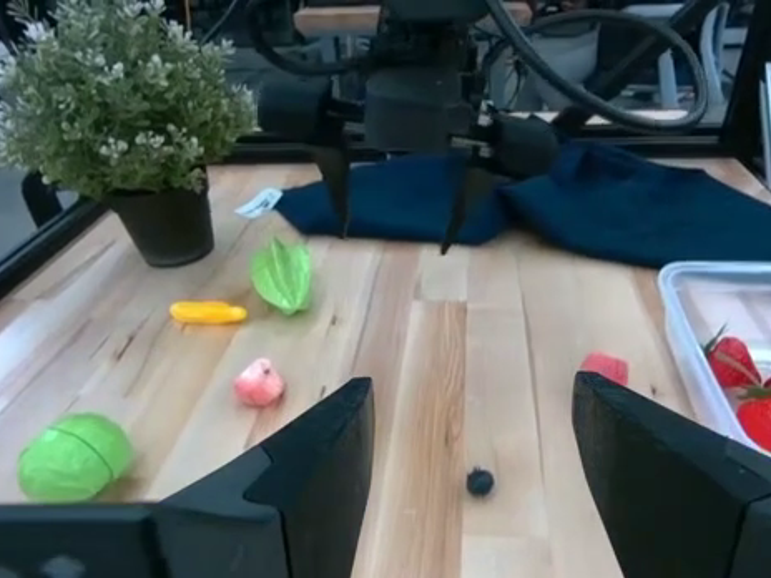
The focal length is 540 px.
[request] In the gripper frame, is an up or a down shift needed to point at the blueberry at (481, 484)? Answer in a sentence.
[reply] In the gripper's frame, the vertical direction toward the blueberry at (481, 484) is down.
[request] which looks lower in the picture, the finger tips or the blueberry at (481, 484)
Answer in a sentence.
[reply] In the picture, the blueberry at (481, 484) appears lower than the finger tips.
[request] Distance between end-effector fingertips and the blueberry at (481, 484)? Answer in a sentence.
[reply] The distance separating the blueberry at (481, 484) from the fingertips is 197 mm.
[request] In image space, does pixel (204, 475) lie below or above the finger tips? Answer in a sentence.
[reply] In the photo, pixel (204, 475) is below the finger tips.
